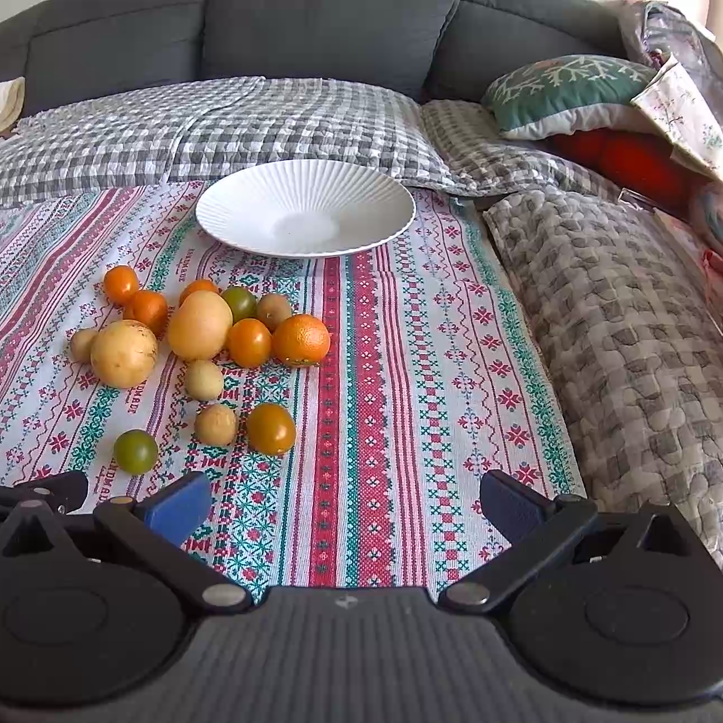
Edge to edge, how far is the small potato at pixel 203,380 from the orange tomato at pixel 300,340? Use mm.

39

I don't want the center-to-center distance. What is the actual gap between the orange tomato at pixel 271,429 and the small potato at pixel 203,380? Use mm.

31

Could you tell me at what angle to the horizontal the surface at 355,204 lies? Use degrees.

27

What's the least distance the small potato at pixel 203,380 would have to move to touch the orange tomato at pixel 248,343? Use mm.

18

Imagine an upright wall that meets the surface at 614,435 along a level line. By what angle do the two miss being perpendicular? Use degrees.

67

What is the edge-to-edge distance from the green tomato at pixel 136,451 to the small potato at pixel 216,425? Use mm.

26

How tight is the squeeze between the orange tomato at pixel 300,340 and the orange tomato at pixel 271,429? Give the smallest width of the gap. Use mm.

41

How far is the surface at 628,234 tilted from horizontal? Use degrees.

4

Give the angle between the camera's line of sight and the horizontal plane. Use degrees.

48

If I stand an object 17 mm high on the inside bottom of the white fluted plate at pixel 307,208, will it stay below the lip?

Yes

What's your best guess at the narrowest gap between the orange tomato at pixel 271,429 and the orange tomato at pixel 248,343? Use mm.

43

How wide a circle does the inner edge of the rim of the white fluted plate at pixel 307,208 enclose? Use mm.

195

